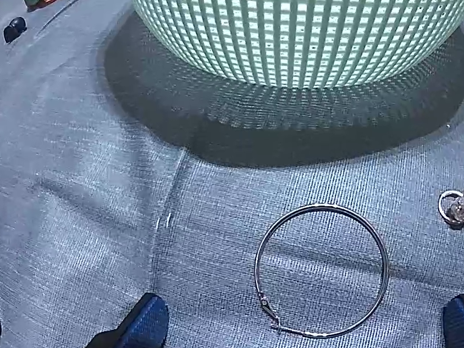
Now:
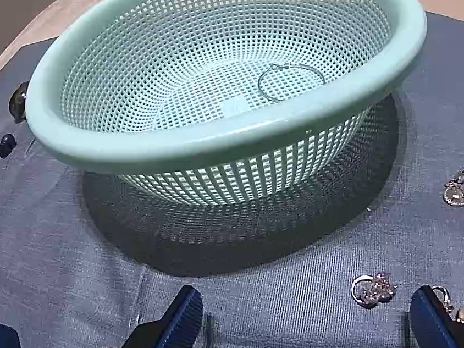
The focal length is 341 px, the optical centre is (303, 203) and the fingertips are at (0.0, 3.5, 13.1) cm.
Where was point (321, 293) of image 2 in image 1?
[406, 203]
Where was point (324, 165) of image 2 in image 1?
[406, 66]
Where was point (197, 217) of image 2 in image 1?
[255, 99]
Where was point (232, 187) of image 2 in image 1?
[310, 54]
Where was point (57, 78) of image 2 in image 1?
out of view
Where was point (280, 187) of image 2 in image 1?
[359, 76]
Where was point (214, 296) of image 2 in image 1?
[276, 193]
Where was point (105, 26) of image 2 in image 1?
out of view
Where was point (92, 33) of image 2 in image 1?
out of view
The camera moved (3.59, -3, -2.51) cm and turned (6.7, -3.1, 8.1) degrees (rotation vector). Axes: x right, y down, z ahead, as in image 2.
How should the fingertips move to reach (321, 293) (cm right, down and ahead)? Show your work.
Same point in image 1: (406, 203)
Lens distortion: small
Without the rotation = (406, 203) rotated by (-6.7, 3.1, -8.1) degrees = (429, 227)
Shift in x = 429 - 321 = 108 px
Pixels from centre = 429 - 303 = 126 px
Depth = (focal length * move right - pixels from centre * move ahead) / shift = (341 * 3.59 - 126 * (-2.51)) / 108 = (1224.19 - (-316.26)) / 108 = 1540.45 / 108 = 14.3 cm
Right of the camera = (x - centre x) * depth / focal length = (321 - 303) * 14.3 / 341 = 0.8 cm
Down from the camera = (y - centre y) * depth / focal length = (293 - 203) * 14.3 / 341 = 3.8 cm
From the fingertips = (right, down, depth) - fingertips = (0.8, 3.8, 14.3) - (0.0, 3.5, 13.1) = (0.8, 0.3, 1.2) cm
Between the fingers? maybe
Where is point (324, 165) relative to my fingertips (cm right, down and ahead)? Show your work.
Same point in image 1: (406, 66)
Lens distortion: too large to triangulate
Depth by eye ~ 16.5 cm
Right of the camera = (x - centre x) * depth / focal length = (324 - 303) * 16.5 / 341 = 1.0 cm
Down from the camera = (y - centre y) * depth / focal length = (165 - 203) * 16.5 / 341 = -1.8 cm
From the fingertips = (right, down, depth) - fingertips = (1.0, -1.8, 16.5) - (0.0, 3.5, 13.1) = (1.0, -5.3, 3.4) cm
Between the fingers? no
